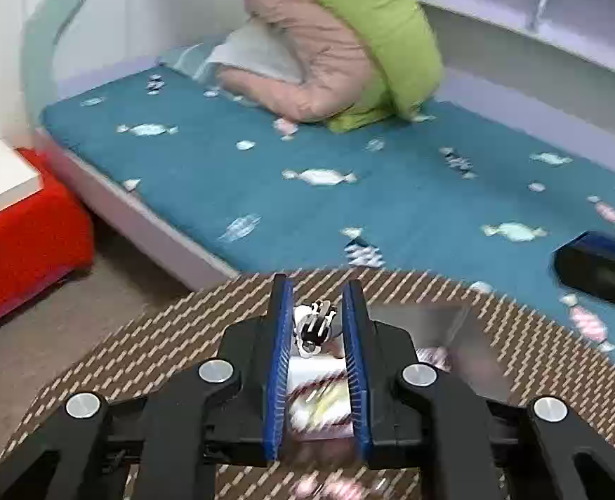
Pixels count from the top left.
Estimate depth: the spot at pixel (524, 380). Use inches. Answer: The camera's distance to the spot at pixel (524, 380) comes out to 13.2 inches.
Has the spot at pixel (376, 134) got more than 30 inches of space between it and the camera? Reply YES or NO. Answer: YES
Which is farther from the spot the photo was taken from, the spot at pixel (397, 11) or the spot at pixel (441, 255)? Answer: Of the spot at pixel (397, 11) and the spot at pixel (441, 255), the more distant from the viewpoint is the spot at pixel (397, 11).
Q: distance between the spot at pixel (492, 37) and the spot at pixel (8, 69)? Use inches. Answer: The distance separating the spot at pixel (492, 37) and the spot at pixel (8, 69) is roughly 64.7 inches.
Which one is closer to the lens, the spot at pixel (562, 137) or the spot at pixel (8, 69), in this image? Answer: Out of the spot at pixel (562, 137) and the spot at pixel (8, 69), closest to the camera is the spot at pixel (8, 69).
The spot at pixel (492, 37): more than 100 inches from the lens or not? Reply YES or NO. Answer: NO
